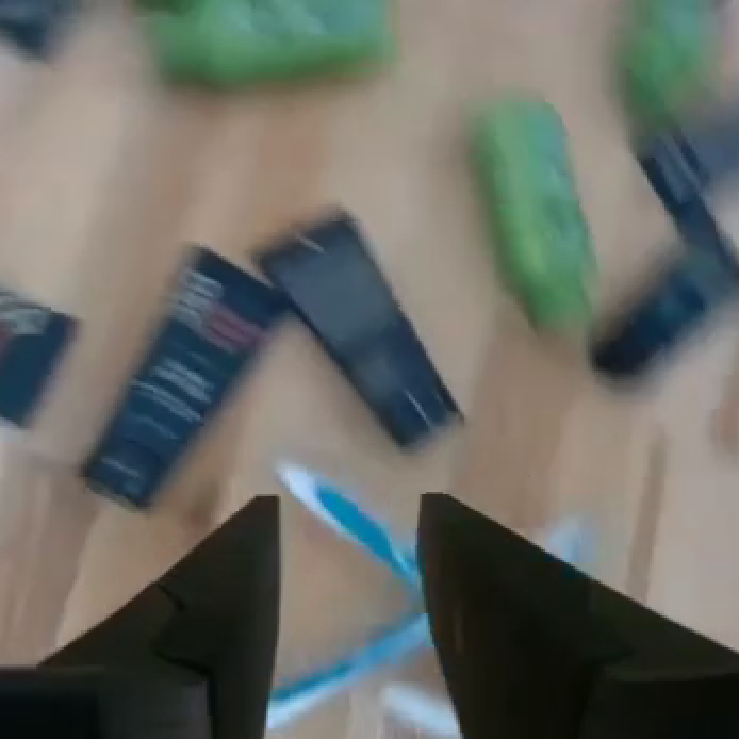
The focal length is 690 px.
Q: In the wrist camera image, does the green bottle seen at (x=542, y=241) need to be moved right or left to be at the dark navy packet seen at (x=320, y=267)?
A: left
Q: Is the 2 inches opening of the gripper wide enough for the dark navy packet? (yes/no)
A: yes
